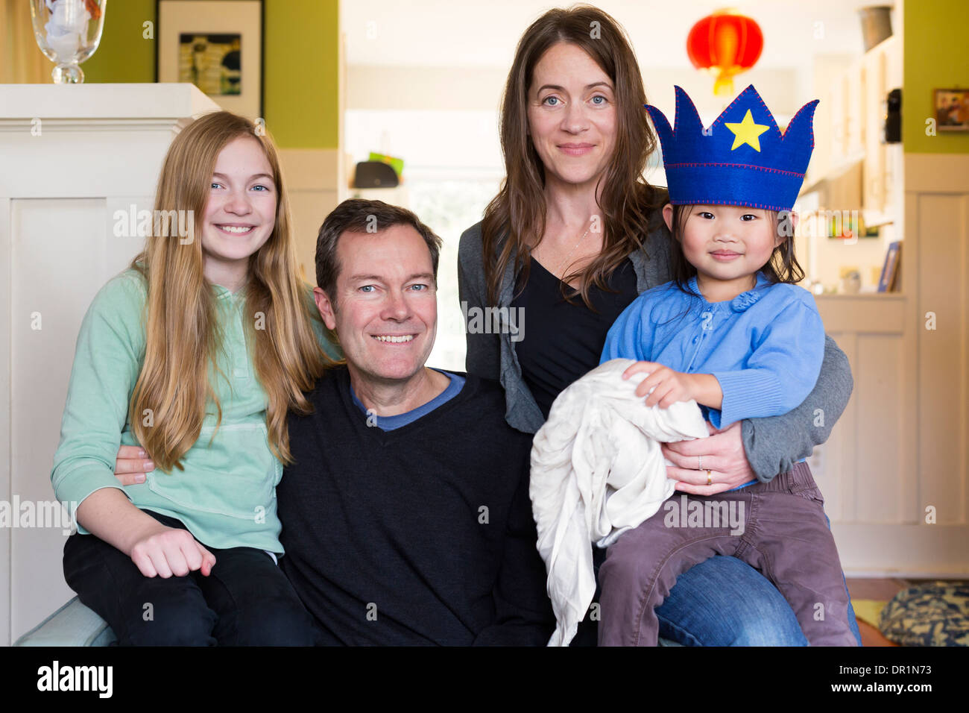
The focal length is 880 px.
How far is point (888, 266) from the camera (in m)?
4.074
